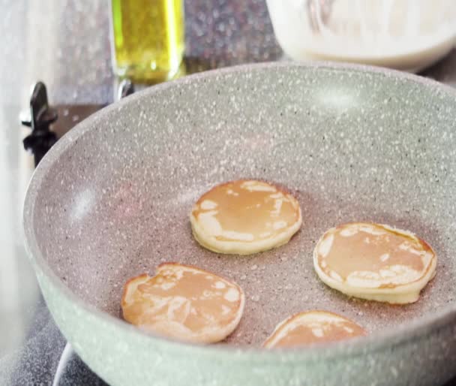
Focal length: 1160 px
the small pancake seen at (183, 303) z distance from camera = 691 mm
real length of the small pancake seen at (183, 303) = 72 mm
